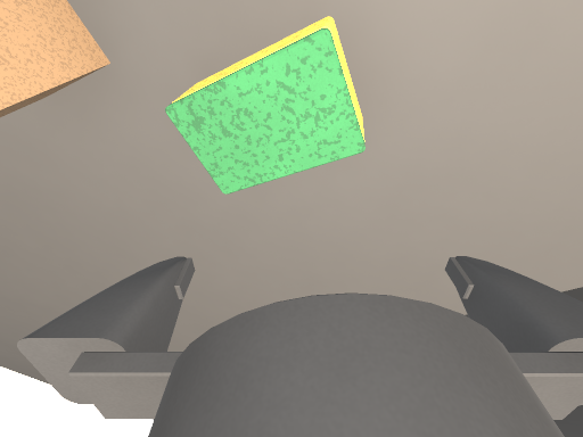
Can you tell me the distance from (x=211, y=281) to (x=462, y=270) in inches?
10.37

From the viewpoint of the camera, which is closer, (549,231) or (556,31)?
(556,31)

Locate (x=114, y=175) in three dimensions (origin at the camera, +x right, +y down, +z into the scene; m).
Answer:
(-0.144, -0.035, 0.233)

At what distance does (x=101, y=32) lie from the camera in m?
0.163

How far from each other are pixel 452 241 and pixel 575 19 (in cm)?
14.6

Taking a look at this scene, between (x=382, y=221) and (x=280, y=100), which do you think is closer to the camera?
(x=280, y=100)

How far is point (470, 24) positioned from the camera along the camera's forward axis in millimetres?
136

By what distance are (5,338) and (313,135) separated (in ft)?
2.435

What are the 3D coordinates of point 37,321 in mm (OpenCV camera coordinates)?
(-414, 168, 467)

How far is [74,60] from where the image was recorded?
151mm

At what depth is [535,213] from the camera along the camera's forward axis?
0.199 metres

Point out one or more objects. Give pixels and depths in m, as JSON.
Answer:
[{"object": "sponge", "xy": [273, 112], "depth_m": 0.137}]

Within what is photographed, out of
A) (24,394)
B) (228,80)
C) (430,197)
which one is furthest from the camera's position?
(24,394)

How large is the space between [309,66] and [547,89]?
129 mm

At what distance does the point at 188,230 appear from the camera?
0.867ft

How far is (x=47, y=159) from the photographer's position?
232mm

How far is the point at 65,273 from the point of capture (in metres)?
0.350

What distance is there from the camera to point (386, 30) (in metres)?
0.143
